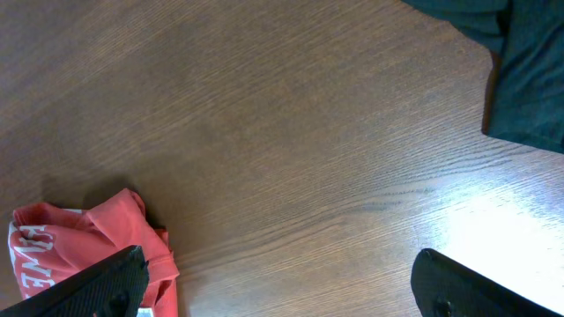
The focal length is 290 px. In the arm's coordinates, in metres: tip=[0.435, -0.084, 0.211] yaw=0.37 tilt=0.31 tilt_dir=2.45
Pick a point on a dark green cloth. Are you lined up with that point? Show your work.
Dark green cloth: at (515, 26)
Where the gripper would land: (312, 158)
Offset right in the picture ≈ 0.173 m
Offset up in the picture ≈ 0.122 m
Picture right, in the arm's axes = (cos(yaw), sin(yaw)) = (cos(0.37), sin(0.37)) = (0.932, 0.362)
Picture up, in the arm's axes = (-sin(yaw), cos(yaw)) = (-0.362, 0.932)
Move = offset right × picture right + offset up × picture up = 0.173 × (0.932, 0.362) + 0.122 × (-0.362, 0.932) = (0.117, 0.176) m
Target = tip + move = (0.435, -0.084) + (0.117, 0.176) = (0.552, 0.092) m
Length of the move = √(0.117² + 0.176²) = 0.211 m
Lined up (within 0.02 m)? 0.211 ≥ 0.02, so no
